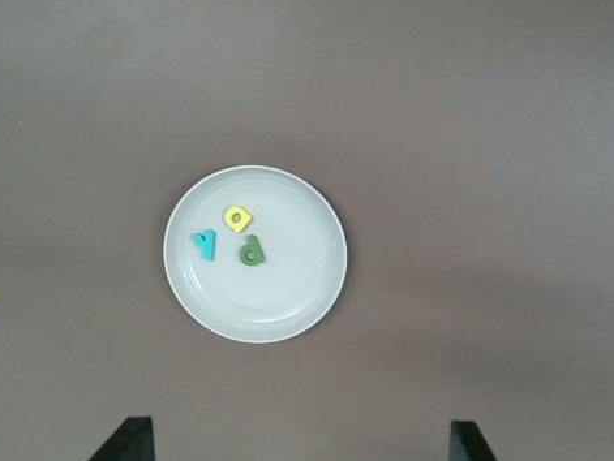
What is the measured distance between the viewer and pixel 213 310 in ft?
1.903

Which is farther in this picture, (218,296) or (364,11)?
(218,296)

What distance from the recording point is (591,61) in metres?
0.514

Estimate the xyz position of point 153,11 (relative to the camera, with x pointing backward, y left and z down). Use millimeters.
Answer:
(-532, 156, -224)

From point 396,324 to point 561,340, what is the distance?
19.6 centimetres

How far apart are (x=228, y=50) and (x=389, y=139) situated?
0.191m

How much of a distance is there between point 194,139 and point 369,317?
0.277m

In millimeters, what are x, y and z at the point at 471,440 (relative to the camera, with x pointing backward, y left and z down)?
(-127, -43, 55)

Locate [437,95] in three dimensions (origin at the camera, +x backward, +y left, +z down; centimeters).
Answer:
(-53.0, -13.8, -14.3)

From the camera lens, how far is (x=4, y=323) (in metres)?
0.610

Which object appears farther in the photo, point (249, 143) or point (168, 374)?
point (168, 374)

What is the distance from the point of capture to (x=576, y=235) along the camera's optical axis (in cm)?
54.8

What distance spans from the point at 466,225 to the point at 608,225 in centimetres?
16.1

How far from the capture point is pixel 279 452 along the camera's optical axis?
62.1 centimetres

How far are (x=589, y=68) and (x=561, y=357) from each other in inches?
12.92

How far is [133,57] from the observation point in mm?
542

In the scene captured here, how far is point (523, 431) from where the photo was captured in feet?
1.954

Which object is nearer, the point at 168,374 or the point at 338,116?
the point at 338,116

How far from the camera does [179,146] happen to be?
0.557 m

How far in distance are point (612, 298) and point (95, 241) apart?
596 millimetres

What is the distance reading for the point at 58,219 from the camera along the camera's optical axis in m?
0.581
